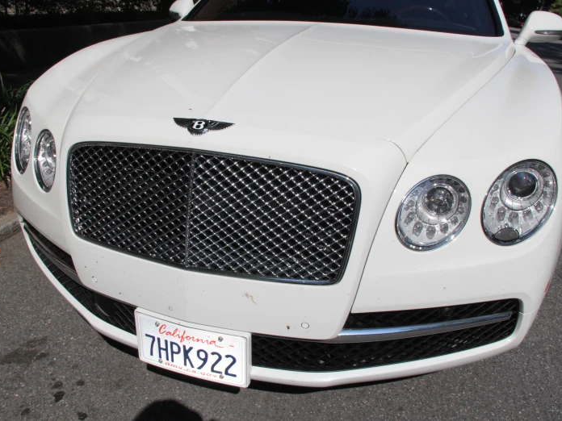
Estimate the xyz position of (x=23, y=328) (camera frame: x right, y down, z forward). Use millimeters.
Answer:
(-1211, 555, 2405)

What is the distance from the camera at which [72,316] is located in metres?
2.49

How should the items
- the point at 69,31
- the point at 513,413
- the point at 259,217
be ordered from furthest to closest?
the point at 69,31 > the point at 513,413 > the point at 259,217

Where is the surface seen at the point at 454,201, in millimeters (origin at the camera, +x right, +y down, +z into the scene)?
(539, -29, 1603)

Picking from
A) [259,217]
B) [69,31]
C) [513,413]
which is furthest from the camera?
[69,31]

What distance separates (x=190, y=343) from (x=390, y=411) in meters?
0.86

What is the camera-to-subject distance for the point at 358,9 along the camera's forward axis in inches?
114

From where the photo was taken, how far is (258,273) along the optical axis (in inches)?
62.9

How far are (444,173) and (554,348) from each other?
131cm

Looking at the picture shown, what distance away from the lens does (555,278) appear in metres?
2.92

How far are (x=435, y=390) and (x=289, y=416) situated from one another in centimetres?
62

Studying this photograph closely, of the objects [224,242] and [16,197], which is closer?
[224,242]

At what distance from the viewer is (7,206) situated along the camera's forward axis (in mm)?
3410

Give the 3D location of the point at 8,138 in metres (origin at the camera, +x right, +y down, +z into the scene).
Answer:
(-1.97, -0.52, 3.70)

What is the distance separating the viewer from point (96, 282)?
178 cm

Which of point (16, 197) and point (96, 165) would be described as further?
point (16, 197)

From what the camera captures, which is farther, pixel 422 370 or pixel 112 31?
pixel 112 31

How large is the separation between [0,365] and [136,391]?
621 millimetres

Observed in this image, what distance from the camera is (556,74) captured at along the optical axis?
12232 mm

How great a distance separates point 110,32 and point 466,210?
29.2 ft

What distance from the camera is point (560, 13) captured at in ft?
169

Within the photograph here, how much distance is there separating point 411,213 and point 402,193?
0.24 ft

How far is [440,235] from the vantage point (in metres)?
1.59
